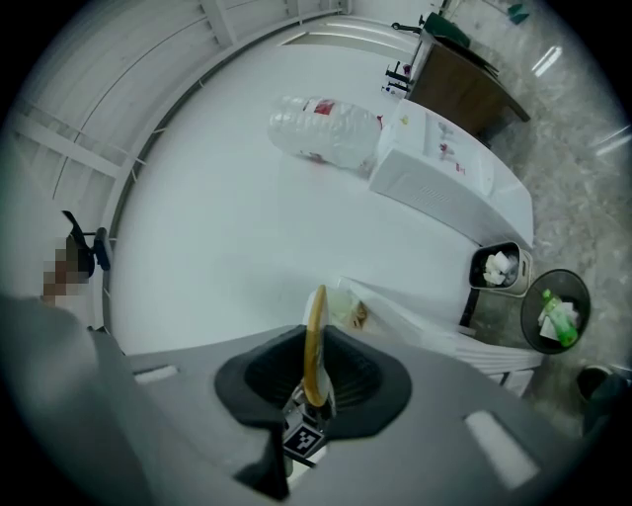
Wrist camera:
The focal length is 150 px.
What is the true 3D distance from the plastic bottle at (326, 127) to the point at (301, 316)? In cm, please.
roughly 70.2 cm
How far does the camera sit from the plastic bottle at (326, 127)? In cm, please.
roughly 41.4 cm
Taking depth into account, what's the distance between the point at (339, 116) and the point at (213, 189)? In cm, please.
roughly 65.6 cm
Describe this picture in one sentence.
A fisheye view from a gripper looks over a white table with a large clear bottle and a white box on it, with bins on the grey floor to the right.
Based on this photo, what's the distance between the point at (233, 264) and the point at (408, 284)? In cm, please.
roughly 75.0 cm
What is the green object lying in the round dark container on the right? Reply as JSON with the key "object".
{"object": "plastic bottle"}
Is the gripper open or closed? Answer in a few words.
Closed around a thin yellow-edged object
